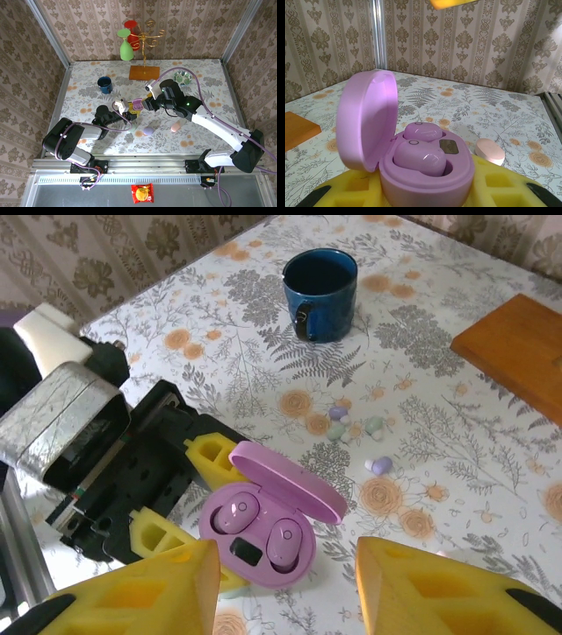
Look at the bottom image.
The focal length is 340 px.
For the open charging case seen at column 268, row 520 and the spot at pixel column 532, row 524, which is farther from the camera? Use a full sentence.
When the open charging case seen at column 268, row 520 and the spot at pixel column 532, row 524 are compared by camera distance, the farther is the spot at pixel column 532, row 524.
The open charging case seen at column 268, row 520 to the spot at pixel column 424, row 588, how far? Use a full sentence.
As the crow flies, the open charging case seen at column 268, row 520 to the spot at pixel column 424, row 588 is 10.1 cm.
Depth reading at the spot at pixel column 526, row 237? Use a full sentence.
Measured from the camera, the spot at pixel column 526, row 237 is 47.1 cm away.
